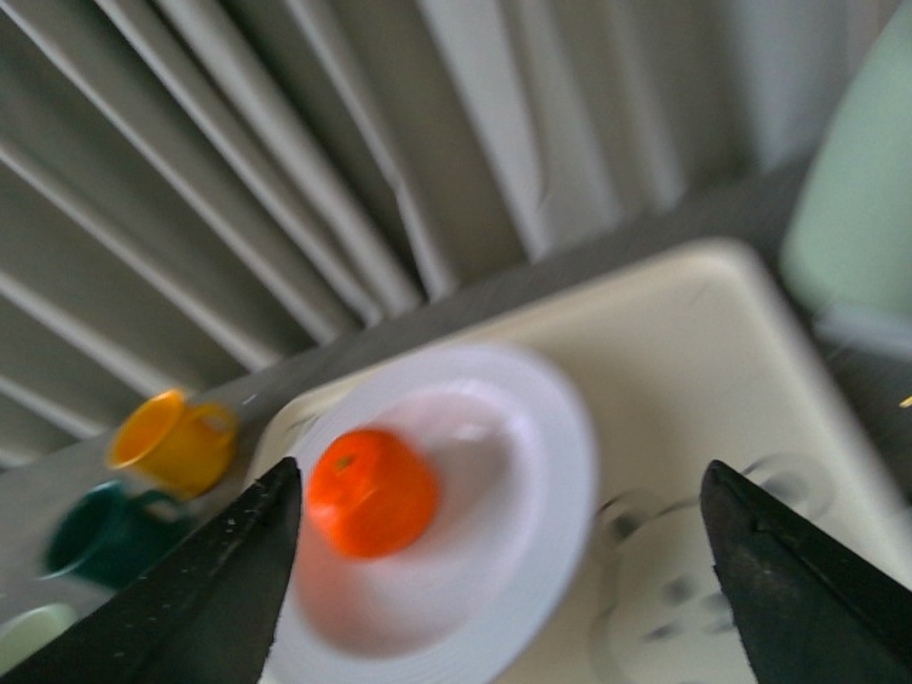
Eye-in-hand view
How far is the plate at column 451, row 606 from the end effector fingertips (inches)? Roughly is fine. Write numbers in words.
Nine inches.
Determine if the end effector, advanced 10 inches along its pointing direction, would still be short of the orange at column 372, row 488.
No.
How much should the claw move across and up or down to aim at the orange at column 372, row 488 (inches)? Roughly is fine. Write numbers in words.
Left by two inches, then down by six inches.
